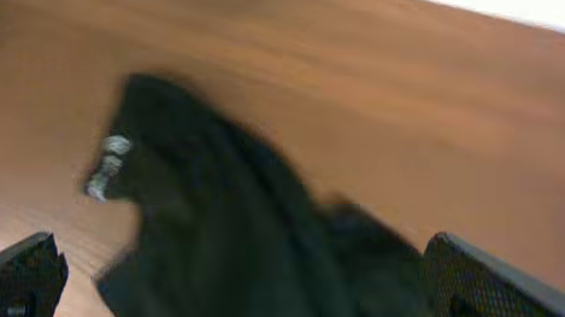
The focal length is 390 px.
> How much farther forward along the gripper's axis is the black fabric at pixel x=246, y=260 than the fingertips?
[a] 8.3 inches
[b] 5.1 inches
[a]
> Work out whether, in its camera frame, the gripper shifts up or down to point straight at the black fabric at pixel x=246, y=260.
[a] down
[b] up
[a]
